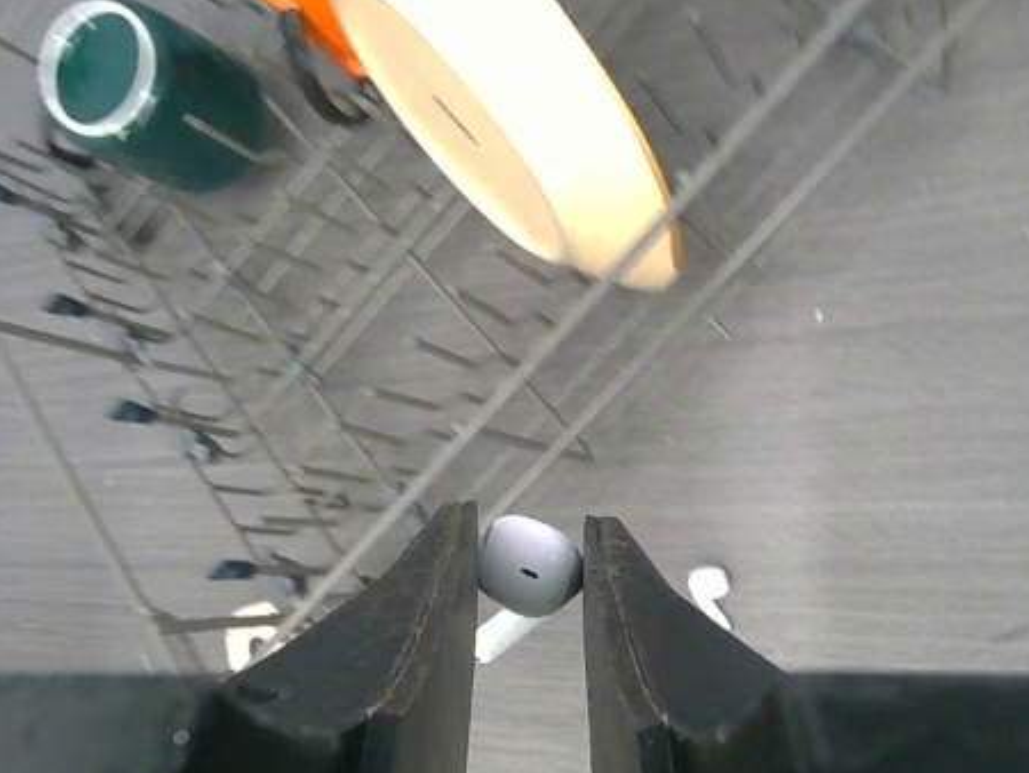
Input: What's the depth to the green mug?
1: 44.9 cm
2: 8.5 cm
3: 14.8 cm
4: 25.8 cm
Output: 1: 44.9 cm
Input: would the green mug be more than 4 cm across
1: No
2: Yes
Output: 2: Yes
